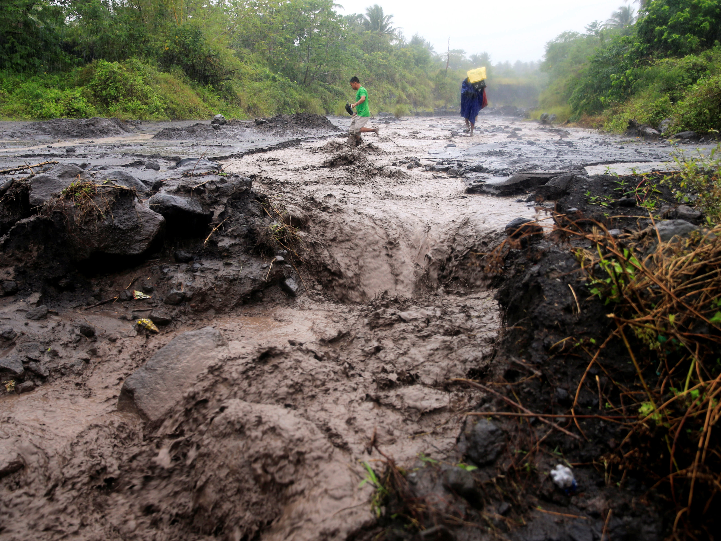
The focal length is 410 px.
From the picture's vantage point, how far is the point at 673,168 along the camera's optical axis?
16.5 ft

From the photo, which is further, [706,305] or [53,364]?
[53,364]

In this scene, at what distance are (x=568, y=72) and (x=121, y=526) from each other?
135 feet

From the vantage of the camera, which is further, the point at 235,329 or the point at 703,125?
the point at 703,125

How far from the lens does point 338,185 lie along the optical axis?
5.89m

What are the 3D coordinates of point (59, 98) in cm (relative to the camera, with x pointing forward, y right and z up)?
(1188, -892, 509)

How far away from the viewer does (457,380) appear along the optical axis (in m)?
2.32

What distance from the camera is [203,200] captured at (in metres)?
3.88

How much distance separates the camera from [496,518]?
155cm

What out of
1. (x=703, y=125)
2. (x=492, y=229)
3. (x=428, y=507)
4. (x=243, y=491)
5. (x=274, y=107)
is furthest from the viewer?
(x=274, y=107)

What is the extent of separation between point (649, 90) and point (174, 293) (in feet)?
53.3

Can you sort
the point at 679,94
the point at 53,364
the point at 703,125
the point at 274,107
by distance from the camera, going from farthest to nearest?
the point at 274,107, the point at 679,94, the point at 703,125, the point at 53,364

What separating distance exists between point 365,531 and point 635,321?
1366 millimetres

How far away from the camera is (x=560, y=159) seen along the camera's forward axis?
8.07 meters

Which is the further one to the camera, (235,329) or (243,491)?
(235,329)

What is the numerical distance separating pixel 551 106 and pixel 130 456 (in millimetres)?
29797

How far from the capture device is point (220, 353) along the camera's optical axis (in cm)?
248

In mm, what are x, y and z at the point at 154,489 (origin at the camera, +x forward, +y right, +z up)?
(1918, -974, -1035)

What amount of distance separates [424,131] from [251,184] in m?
13.8

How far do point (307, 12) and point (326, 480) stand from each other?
2930cm

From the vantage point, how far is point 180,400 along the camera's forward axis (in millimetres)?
2269

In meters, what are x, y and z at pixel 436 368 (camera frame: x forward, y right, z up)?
(2.54, 0.46, -0.59)

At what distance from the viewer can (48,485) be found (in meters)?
1.93
